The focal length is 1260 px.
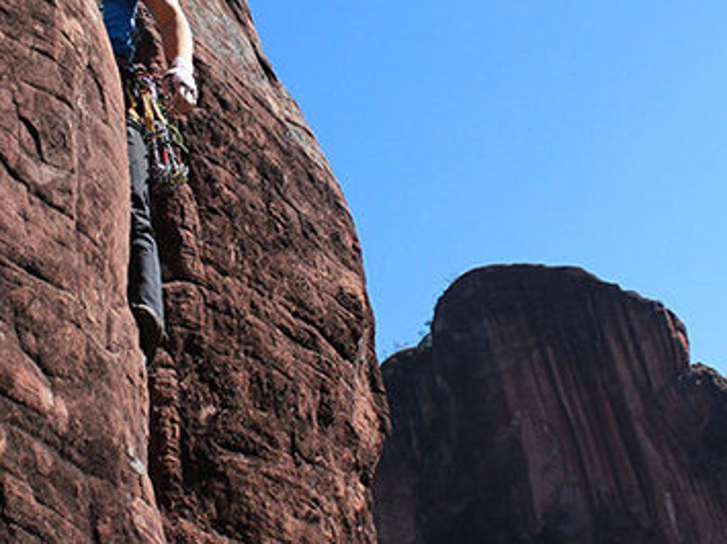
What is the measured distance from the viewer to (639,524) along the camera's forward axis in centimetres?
5869

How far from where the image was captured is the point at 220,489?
17.3 ft

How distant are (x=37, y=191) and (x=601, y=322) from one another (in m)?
57.6

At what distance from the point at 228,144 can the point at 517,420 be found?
179 ft

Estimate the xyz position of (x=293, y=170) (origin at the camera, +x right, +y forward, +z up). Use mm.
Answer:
(-372, 6700, 540)

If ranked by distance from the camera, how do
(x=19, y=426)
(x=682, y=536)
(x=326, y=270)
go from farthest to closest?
(x=682, y=536) → (x=326, y=270) → (x=19, y=426)

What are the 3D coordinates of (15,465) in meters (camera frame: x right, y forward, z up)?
(-0.88, 3.21, -0.49)

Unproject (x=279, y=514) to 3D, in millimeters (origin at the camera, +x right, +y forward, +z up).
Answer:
(-360, 5436, -1036)

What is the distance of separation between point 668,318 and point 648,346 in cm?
213

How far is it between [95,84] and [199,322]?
148 cm

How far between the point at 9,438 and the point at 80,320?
1.82ft

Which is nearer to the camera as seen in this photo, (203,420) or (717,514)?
(203,420)

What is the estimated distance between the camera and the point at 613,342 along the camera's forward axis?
59598 millimetres

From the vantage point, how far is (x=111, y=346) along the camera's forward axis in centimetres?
383

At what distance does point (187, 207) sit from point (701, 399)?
57144 mm

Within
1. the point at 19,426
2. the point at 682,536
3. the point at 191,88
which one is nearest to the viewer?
the point at 19,426

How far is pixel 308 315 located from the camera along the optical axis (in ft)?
20.3

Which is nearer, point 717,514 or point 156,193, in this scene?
point 156,193

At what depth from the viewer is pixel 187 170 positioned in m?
5.85

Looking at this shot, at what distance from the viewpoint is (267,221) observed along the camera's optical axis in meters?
6.27

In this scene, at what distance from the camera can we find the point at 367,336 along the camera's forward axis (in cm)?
686

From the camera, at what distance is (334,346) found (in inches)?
248

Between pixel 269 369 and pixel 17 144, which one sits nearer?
pixel 17 144
